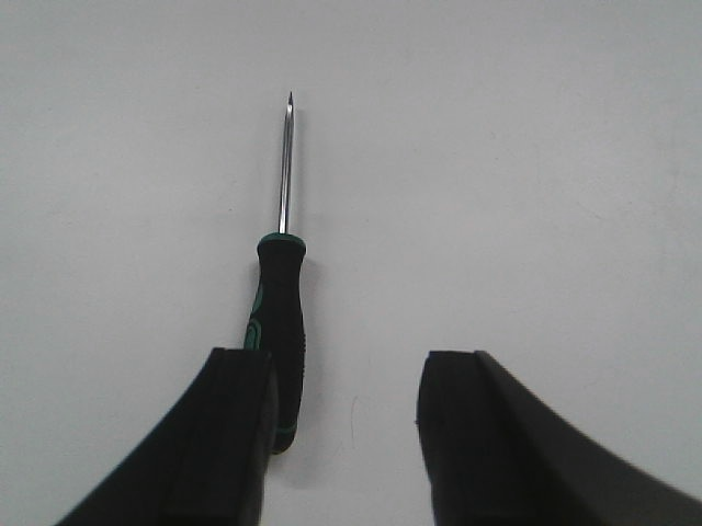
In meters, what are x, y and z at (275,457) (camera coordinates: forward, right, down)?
(0.264, -0.037, 0.103)

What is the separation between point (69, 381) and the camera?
11.13 inches

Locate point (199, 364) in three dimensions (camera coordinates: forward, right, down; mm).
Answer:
(283, -79, 62)

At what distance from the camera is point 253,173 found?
1.072 feet

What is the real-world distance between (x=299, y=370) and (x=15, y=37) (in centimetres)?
31.3

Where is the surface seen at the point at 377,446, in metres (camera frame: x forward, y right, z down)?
(0.264, 0.013, 0.097)

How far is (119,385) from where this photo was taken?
28.1 cm

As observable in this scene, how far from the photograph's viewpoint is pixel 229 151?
0.334 m

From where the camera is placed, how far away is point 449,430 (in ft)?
0.290

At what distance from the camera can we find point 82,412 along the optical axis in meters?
0.276

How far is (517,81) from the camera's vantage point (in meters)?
0.344

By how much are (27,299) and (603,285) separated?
312mm

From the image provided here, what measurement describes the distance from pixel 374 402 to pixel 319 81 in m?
0.204

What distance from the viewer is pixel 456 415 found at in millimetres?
91

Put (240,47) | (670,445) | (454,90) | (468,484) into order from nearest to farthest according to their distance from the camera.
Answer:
1. (468,484)
2. (670,445)
3. (454,90)
4. (240,47)

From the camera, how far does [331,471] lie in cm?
26.0

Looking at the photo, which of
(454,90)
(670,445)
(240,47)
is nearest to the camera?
(670,445)

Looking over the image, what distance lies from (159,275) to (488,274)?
0.181m

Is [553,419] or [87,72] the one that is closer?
[553,419]

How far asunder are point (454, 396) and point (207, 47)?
33.5 centimetres

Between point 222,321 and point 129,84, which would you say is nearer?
point 222,321

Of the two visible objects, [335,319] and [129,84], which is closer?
[335,319]

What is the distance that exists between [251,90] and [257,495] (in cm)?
30.5
